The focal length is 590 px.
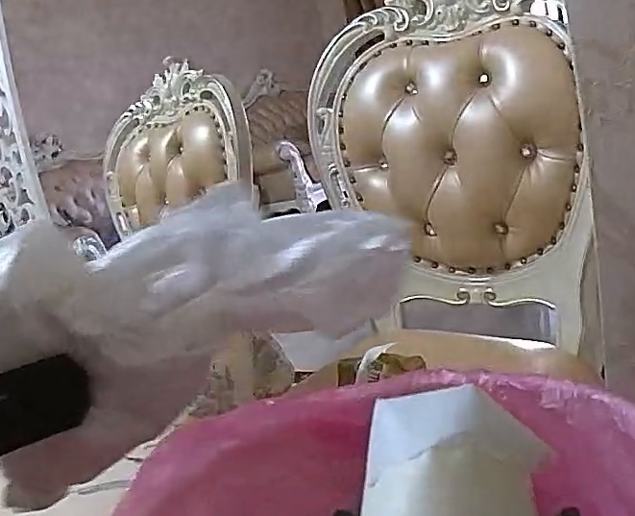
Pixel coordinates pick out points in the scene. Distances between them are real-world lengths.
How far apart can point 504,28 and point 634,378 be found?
66.6 cm

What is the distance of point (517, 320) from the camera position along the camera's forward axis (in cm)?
90.7

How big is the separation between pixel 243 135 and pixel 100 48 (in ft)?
10.190

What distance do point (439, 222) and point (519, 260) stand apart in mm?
137

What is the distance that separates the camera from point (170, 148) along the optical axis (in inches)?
56.43

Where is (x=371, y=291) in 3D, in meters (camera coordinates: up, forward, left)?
(-0.007, 0.130, -0.012)

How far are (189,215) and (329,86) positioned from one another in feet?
3.069

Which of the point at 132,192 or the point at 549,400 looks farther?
the point at 132,192

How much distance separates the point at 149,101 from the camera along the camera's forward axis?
1.511 metres

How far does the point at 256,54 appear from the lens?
16.401 feet

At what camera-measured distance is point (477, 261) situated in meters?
0.909

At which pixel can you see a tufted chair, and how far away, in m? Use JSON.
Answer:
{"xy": [459, 144], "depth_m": 0.857}

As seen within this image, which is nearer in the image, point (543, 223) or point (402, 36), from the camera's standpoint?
point (543, 223)

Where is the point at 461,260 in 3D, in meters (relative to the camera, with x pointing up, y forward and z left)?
(-0.003, 0.928, -0.228)

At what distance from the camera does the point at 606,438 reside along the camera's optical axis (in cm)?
20.1

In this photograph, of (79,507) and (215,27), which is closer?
(79,507)

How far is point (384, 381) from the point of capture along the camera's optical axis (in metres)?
0.268

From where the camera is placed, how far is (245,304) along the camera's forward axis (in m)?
0.131
